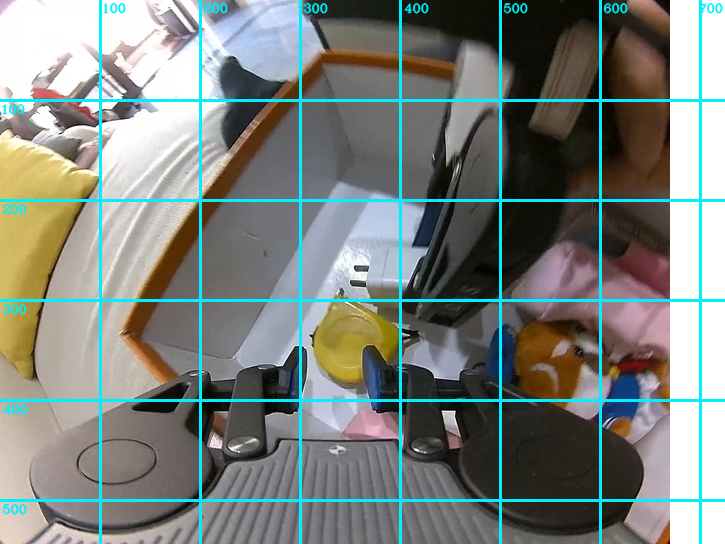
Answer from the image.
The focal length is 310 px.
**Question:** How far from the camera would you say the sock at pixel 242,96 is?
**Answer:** 29.3 cm

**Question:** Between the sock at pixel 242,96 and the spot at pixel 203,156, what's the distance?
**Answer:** 8.9 cm

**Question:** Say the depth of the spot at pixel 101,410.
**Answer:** 21.0 cm

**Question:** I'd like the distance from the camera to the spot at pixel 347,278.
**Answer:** 18.0 cm

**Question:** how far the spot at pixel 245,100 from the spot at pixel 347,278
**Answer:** 24.6 cm

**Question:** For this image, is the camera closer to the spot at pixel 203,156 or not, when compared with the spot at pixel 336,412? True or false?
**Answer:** false

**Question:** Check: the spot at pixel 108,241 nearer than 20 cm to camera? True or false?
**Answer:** false

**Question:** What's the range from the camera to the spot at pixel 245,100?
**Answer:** 29.0 cm

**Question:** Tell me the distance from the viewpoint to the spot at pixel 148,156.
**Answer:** 31.1 cm

